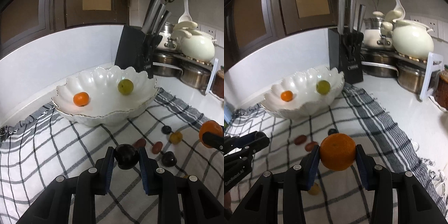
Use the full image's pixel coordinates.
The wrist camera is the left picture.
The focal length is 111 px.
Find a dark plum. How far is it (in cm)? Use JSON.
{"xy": [126, 157], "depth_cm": 11.0}
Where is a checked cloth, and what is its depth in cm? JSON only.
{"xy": [37, 161], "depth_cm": 17.9}
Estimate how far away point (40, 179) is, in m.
0.15
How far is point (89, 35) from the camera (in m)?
0.31
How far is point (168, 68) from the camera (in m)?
0.45
